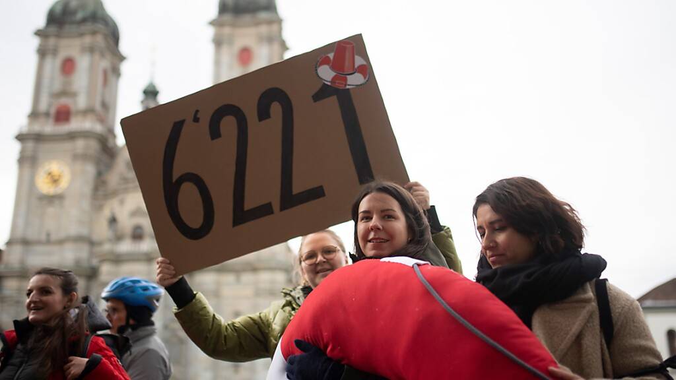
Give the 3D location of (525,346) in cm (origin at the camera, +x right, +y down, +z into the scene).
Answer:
(39, 33, 128)

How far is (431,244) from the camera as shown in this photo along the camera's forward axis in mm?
2229

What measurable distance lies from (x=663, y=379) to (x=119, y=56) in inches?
1609

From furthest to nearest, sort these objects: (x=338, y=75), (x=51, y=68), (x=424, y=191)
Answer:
(x=51, y=68), (x=338, y=75), (x=424, y=191)

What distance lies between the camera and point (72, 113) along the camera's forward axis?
34688mm

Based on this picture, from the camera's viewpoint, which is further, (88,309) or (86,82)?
(86,82)

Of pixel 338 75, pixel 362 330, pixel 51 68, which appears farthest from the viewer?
pixel 51 68

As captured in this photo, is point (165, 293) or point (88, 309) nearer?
point (88, 309)

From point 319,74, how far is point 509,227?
1.59 meters

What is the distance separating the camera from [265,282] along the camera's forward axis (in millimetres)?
30359

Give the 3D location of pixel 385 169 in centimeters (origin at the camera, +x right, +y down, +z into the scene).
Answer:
(24, -10, 309)

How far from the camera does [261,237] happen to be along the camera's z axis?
3102 millimetres

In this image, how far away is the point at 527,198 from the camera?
6.33 feet

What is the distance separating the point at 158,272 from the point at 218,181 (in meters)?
0.55

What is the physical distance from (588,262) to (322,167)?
1.59 metres

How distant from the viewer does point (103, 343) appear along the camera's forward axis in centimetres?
303

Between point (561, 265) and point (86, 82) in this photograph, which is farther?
point (86, 82)

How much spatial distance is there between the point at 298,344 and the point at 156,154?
188cm

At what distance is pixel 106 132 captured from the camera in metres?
36.1

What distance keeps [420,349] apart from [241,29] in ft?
115

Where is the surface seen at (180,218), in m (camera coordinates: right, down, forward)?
(-0.80, 0.14, 3.14)

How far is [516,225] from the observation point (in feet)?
6.32

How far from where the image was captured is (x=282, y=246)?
32125 mm
